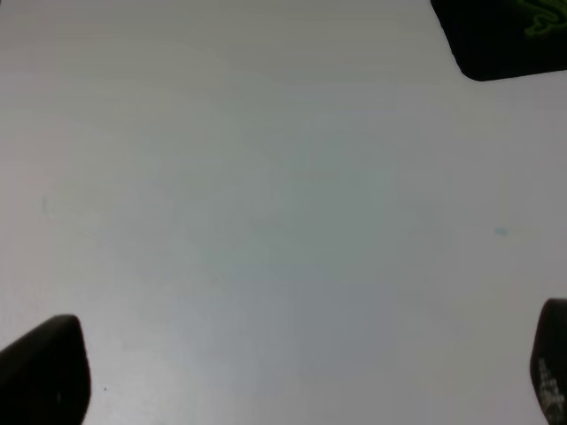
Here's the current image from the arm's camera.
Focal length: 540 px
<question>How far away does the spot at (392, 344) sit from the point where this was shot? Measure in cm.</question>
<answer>34.4cm, roughly.</answer>
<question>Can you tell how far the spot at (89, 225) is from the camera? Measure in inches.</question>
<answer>Maybe 15.6in.</answer>
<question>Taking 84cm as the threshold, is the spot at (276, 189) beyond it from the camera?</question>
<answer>No</answer>
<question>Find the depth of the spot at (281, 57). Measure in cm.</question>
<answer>Its depth is about 48.4cm.</answer>
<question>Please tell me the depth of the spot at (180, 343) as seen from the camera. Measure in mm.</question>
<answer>Roughly 347mm from the viewpoint.</answer>
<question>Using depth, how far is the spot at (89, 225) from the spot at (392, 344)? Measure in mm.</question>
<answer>Roughly 229mm in a straight line.</answer>
